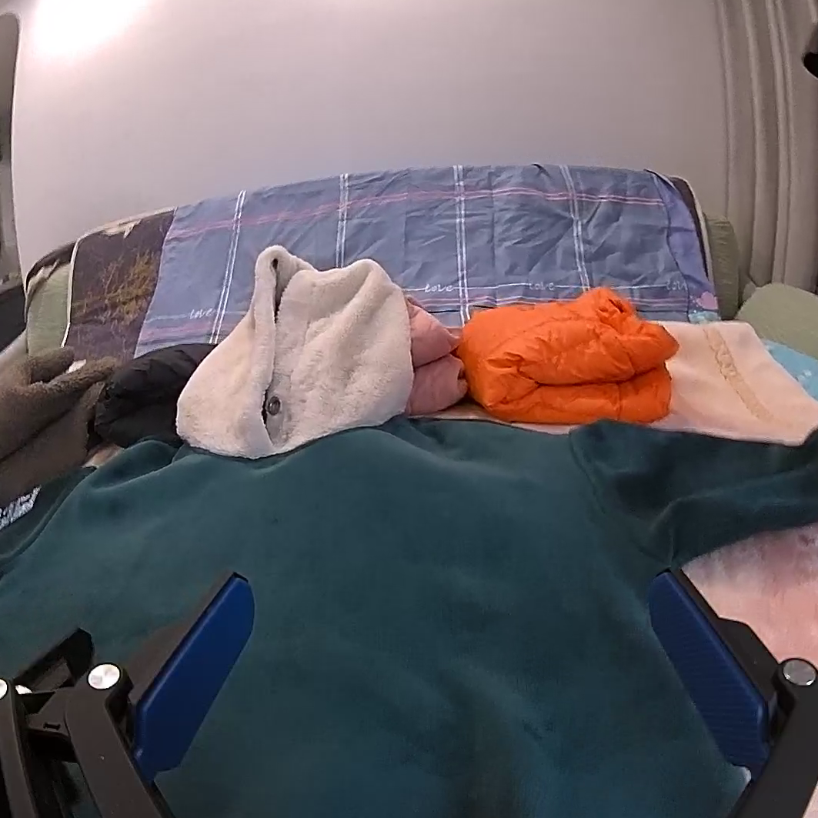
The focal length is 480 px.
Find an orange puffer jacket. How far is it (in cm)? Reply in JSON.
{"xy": [583, 359], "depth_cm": 46.2}
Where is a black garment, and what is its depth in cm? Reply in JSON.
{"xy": [138, 401], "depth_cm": 44.6}
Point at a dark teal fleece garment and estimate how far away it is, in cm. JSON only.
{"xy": [455, 731], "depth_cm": 20.0}
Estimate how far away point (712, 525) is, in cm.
26.9
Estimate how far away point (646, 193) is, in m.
1.13
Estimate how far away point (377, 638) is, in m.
0.26
